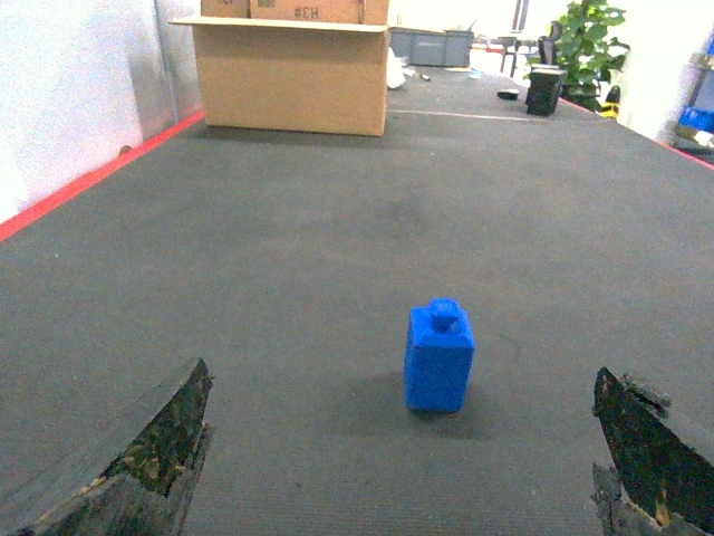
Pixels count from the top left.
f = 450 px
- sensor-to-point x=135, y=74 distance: 97.9 cm.
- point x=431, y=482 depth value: 31.1 cm.
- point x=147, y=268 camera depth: 54.1 cm.
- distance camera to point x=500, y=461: 32.7 cm.
